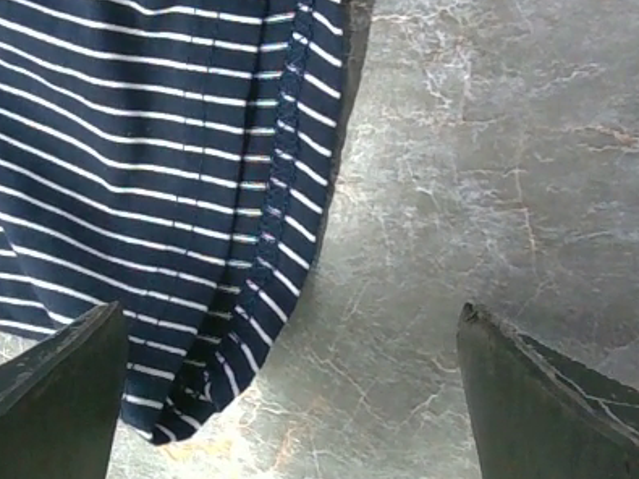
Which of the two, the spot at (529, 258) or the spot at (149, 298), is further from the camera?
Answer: spot at (149, 298)
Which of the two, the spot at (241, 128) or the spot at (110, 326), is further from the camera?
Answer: spot at (241, 128)
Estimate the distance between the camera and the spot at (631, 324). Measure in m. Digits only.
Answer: 0.144
